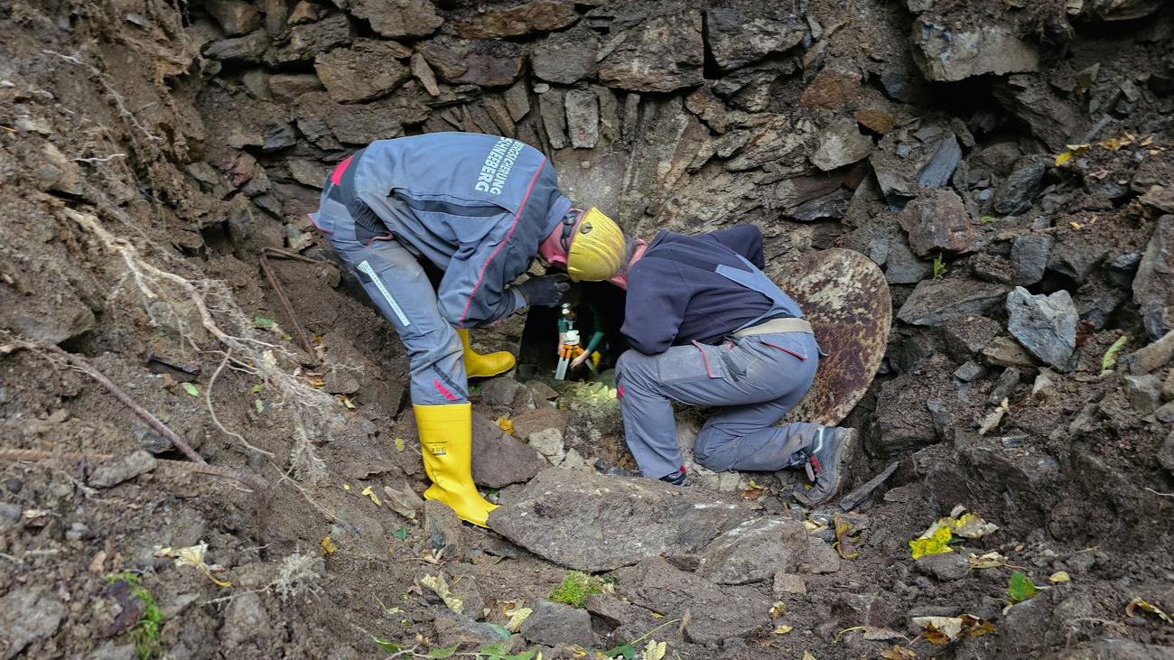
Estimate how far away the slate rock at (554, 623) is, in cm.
232.6
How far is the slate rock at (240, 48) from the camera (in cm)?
423.0
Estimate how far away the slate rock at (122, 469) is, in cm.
191.3
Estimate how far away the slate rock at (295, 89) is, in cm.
437.5
